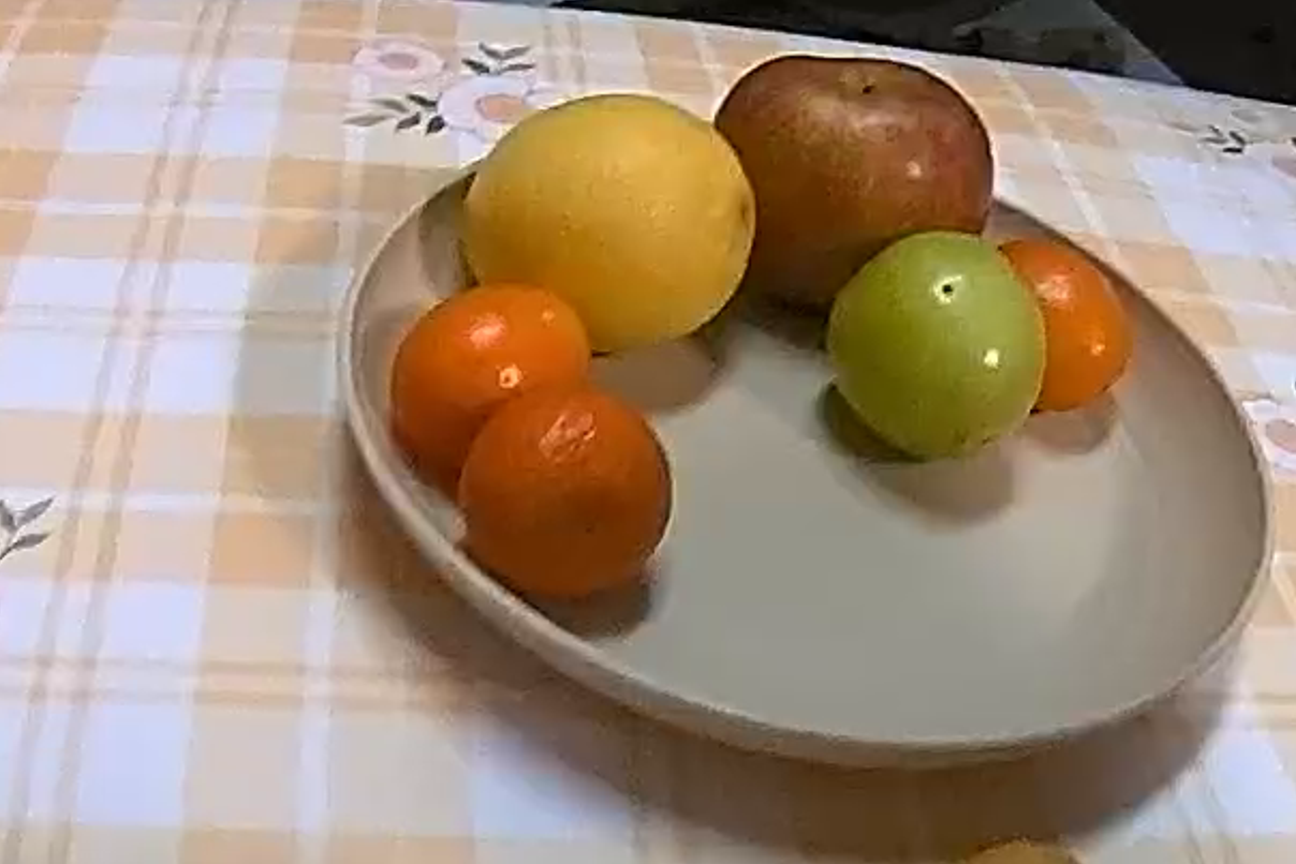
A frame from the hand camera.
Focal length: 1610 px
Which way would a fan aimed from the lemon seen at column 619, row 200 at the green apple push the air, right or left as seen by the camera?
Answer:
right
Would a robot be mistaken if it reported that the green apple appears left of the lemon in the camera image?
Answer:
yes
